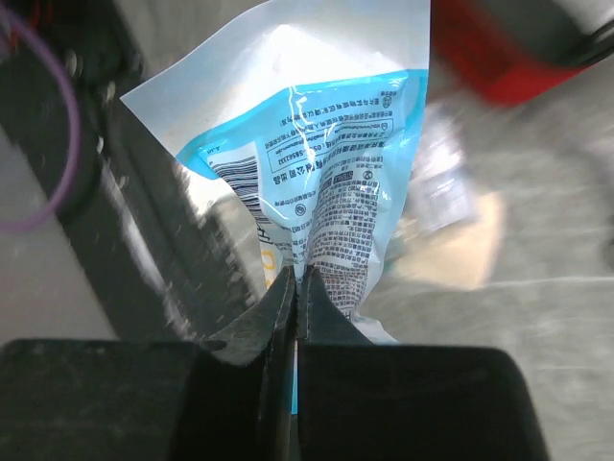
Which is closest to the camera between the spot at pixel (542, 421) and the blue-and-white printed packet at pixel (326, 144)? the blue-and-white printed packet at pixel (326, 144)
Let me know the depth of the spot at pixel (86, 58). No need to be exact. 301 millimetres
From the camera, how far is the spot at pixel (307, 140)? No need to be exact. 122 millimetres
What distance is the spot at pixel (465, 263) from the camera at? No need to be exact. 304 millimetres
Please compute the straight-line distance between the spot at pixel (542, 421) and the blue-and-white printed packet at pixel (326, 144). No need to be exact. 334 millimetres
From the camera, how far is the spot at pixel (447, 265)? No need to be exact. 304 millimetres
